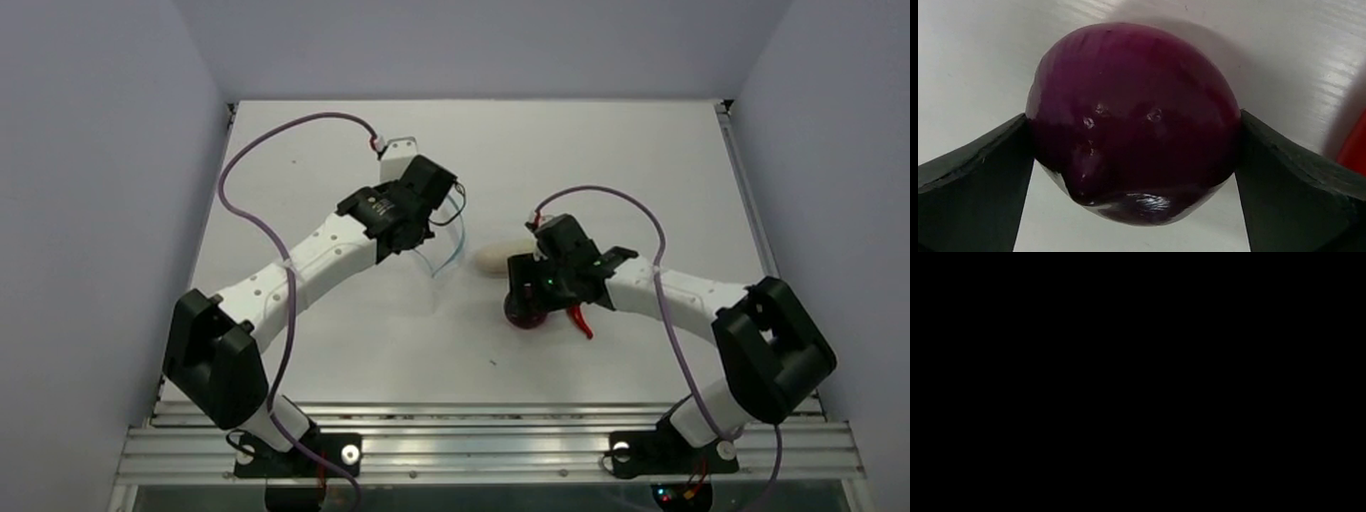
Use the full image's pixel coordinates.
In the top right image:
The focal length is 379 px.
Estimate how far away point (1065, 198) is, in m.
0.211
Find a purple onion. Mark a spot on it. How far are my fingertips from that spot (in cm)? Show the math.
Where the fingertips would meet: at (1133, 121), depth ~ 14.9 cm
Purple onion: at (1134, 117), depth ~ 10.9 cm
Ahead = object depth - fingertip depth = 10.9 - 14.9 = -4.0 cm
Right of the fingertips ~ 0.1 cm
Down from the fingertips ~ -0.6 cm
Distance = sqrt(ahead**2 + right**2 + down**2) = sqrt((-4.0)**2 + 0.1**2 + (-0.6)**2) = 4.0 cm
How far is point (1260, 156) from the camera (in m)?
0.115
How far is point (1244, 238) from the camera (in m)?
0.185
